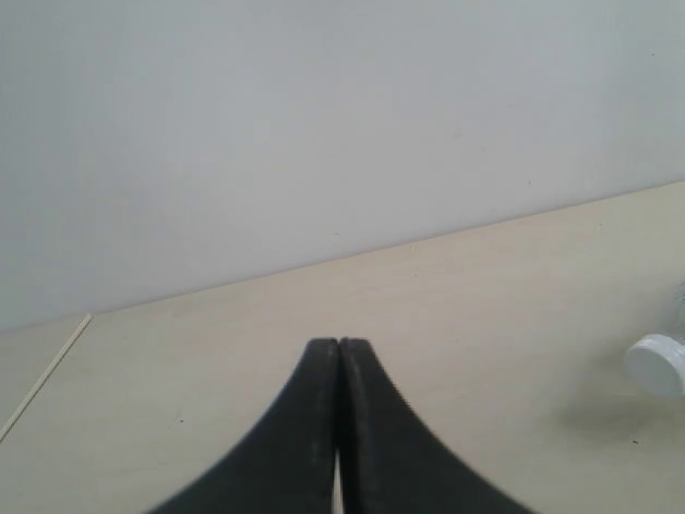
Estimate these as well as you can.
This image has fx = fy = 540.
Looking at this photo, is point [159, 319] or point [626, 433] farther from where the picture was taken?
Point [159, 319]
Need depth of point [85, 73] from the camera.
Around 56.4 cm
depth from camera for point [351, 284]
Around 62.5 cm
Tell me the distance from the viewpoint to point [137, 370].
Around 57.0 cm
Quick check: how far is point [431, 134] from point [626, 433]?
Around 37.9 cm
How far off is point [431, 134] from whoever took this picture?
Around 62.4 cm
